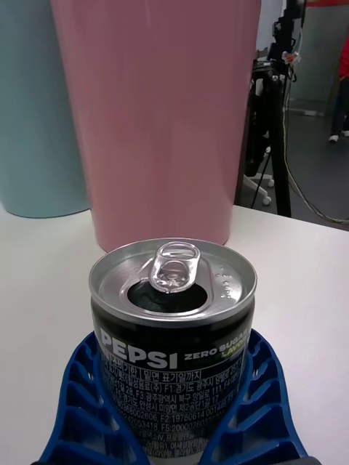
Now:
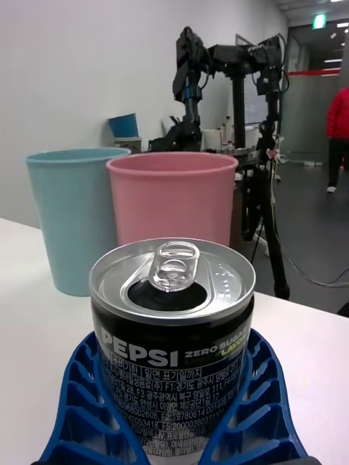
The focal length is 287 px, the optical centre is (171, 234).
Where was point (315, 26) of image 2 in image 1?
out of view
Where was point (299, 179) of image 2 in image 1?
[299, 129]
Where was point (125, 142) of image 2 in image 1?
hidden
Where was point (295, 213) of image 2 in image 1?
[294, 163]
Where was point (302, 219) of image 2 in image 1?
[302, 169]
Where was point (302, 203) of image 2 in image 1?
[301, 153]
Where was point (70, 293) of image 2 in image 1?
[23, 215]
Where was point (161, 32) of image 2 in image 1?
out of view
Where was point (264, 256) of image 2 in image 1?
[261, 206]
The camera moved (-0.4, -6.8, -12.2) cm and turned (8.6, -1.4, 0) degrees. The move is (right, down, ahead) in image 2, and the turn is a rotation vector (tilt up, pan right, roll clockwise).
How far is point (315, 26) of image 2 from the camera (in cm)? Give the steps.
In image 1: out of view, so can't triangulate
Depth by eye ≈ 531.8 cm
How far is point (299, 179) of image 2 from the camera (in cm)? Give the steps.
In image 1: (299, 129)
Lens distortion: small
With the camera's turn undone = (299, 129) rotated by (-8.6, 1.4, 0) degrees = (302, 175)
Parallax in y = 175 − 179 = -4 px, too small to triangulate
Depth by eye ≈ 491.0 cm
